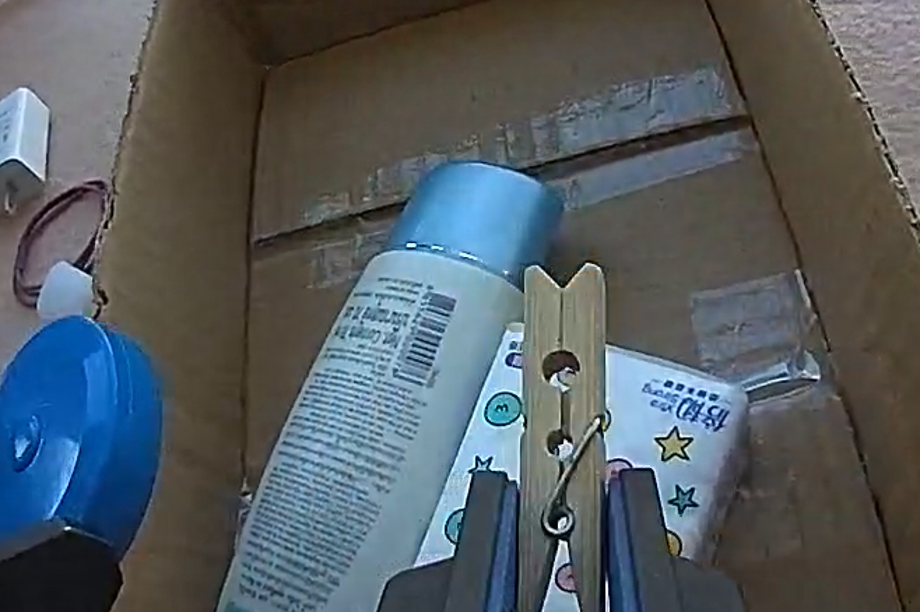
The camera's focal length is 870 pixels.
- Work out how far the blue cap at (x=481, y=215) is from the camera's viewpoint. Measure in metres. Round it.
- approx. 0.21 metres
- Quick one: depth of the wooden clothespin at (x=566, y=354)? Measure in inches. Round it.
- approx. 5 inches
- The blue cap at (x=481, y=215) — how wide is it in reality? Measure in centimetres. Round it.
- approx. 4 centimetres
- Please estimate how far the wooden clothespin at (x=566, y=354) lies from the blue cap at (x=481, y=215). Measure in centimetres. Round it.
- approx. 9 centimetres
